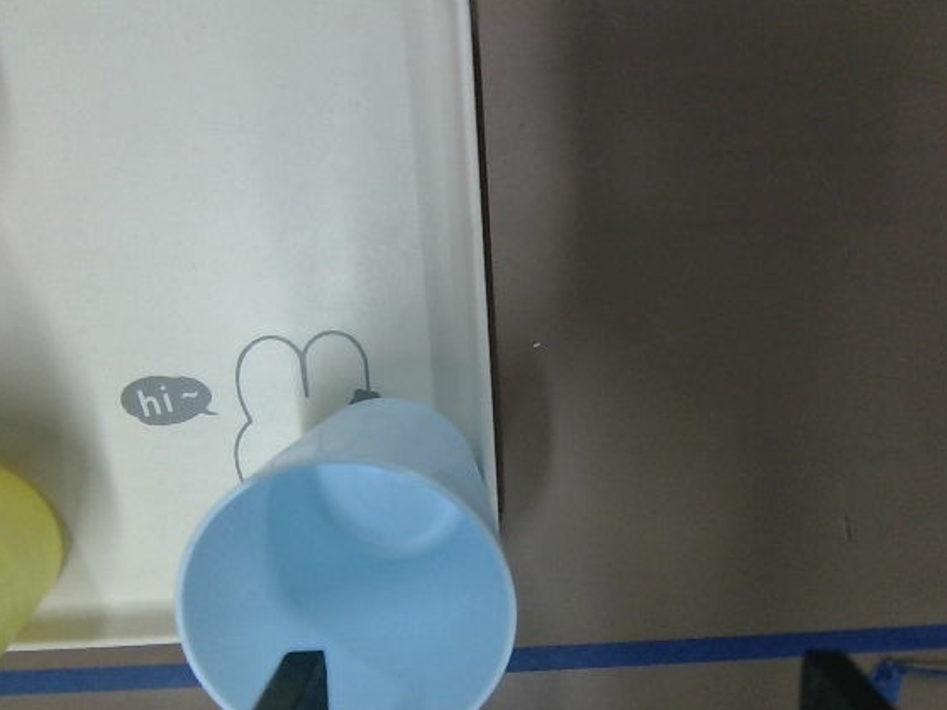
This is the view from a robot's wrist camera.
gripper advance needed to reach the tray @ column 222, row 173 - 8.4 centimetres
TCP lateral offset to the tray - Left: 9.8 centimetres
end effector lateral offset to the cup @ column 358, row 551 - Left: 6.3 centimetres
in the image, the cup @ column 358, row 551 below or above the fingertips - Above
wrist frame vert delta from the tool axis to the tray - Up: 11.1 centimetres
